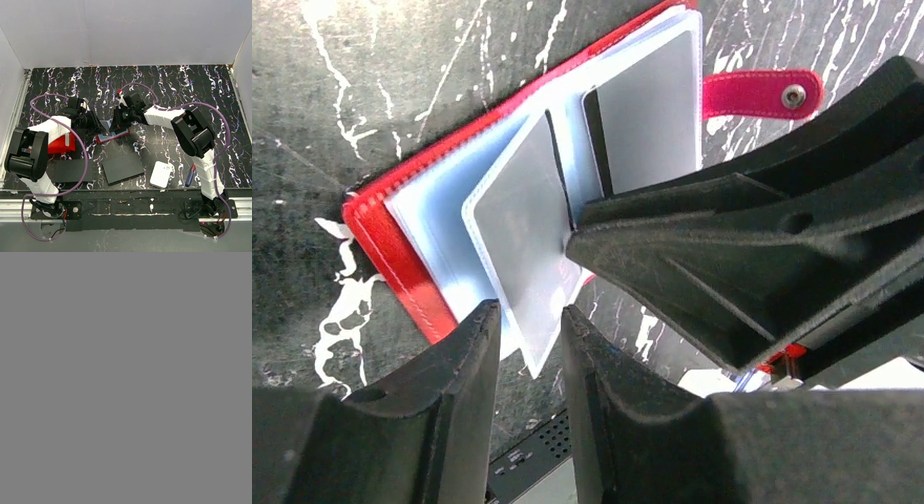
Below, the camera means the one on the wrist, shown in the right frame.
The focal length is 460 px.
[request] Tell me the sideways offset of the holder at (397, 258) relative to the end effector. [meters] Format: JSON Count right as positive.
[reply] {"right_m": -0.042}
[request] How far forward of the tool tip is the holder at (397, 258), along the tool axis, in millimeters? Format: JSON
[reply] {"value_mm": 11}
